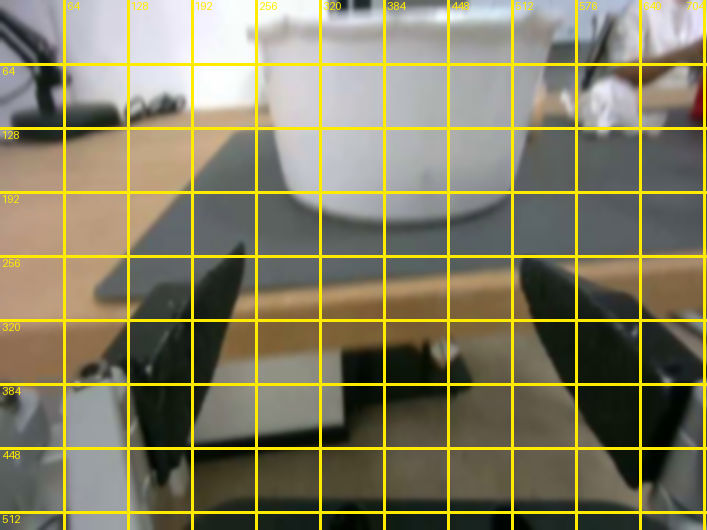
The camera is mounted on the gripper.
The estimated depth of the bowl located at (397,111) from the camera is eight inches.
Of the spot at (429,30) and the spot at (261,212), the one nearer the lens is the spot at (429,30).
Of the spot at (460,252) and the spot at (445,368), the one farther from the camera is the spot at (445,368).
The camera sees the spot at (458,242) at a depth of nine inches.
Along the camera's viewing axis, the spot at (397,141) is eight inches out.
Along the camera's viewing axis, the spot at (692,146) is fourteen inches out.
